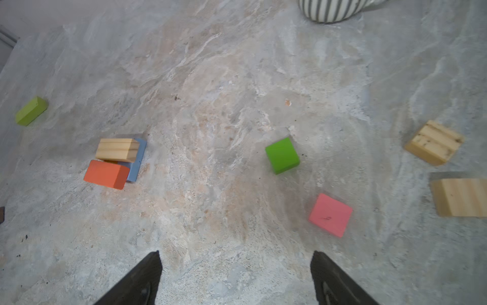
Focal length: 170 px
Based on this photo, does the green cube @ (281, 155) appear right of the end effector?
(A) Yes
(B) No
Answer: (A)
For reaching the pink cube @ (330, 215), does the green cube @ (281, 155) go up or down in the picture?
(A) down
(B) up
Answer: (A)
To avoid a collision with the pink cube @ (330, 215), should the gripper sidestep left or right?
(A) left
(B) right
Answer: (A)
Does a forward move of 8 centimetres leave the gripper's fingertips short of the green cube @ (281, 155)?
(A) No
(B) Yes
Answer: (B)
